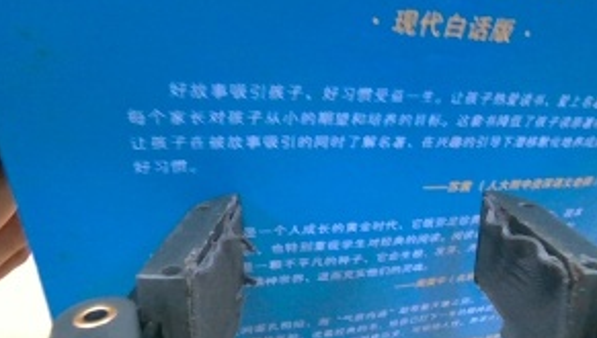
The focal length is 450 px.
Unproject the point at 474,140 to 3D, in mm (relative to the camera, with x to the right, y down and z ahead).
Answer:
(47, -8, 117)

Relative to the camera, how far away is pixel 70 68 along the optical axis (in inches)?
3.59

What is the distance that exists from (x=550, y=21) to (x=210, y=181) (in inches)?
3.47

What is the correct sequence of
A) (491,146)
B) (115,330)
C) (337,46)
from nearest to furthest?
(115,330), (337,46), (491,146)

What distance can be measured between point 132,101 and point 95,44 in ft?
0.043

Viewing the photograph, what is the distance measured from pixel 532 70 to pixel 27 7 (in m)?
0.109

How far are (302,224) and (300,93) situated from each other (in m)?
0.038

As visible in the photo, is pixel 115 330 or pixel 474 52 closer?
pixel 115 330

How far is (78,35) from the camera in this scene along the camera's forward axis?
0.290 feet

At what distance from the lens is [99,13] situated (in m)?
0.087

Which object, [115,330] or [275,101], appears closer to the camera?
[115,330]

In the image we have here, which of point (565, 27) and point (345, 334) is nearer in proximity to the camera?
point (565, 27)

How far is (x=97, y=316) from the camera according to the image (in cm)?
6.7

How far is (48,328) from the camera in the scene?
249 mm

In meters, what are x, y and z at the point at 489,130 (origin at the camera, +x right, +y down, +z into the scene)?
(0.051, -0.010, 0.116)

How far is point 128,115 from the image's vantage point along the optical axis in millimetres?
98

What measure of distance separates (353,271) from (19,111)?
0.311 feet

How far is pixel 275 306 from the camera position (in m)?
0.137

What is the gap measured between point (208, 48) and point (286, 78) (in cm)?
1.7

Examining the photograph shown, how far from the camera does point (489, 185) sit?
126mm

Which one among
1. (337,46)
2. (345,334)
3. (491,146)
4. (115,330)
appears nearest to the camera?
(115,330)

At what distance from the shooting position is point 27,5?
3.32 inches

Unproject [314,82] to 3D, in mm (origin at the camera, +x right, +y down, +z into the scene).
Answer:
(4, -19, 101)
